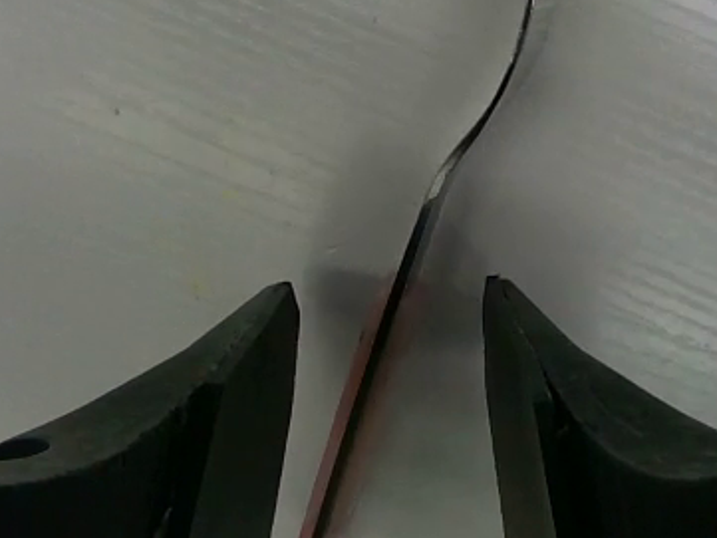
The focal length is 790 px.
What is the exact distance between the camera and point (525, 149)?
140 millimetres

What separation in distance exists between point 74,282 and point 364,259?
62mm

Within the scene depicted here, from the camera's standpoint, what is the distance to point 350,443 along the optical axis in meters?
0.170

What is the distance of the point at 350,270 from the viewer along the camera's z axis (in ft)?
0.510

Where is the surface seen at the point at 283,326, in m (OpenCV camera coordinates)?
(-0.012, 0.009, 0.133)

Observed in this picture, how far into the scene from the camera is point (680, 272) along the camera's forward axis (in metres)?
0.143

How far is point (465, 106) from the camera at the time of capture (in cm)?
13.9

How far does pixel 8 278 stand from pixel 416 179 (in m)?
0.089

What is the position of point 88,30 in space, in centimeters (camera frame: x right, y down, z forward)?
(-5.0, -4.5, 14.7)

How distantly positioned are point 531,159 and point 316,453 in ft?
0.257

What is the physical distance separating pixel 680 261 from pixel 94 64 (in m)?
0.116

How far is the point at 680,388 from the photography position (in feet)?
0.498

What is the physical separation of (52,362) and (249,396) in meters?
0.085

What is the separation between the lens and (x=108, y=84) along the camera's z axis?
15.0 cm

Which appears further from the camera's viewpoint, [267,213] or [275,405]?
[267,213]

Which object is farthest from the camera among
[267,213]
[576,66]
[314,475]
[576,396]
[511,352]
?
[314,475]

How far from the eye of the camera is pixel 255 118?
147 mm

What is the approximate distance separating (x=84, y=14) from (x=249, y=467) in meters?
0.090

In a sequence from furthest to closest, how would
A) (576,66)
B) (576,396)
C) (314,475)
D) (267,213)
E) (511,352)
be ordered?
(314,475) → (267,213) → (576,66) → (511,352) → (576,396)

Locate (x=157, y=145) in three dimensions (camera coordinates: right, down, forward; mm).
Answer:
(-39, -24, 153)

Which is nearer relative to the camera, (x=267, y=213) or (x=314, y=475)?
(x=267, y=213)

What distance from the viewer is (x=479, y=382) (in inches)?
6.30
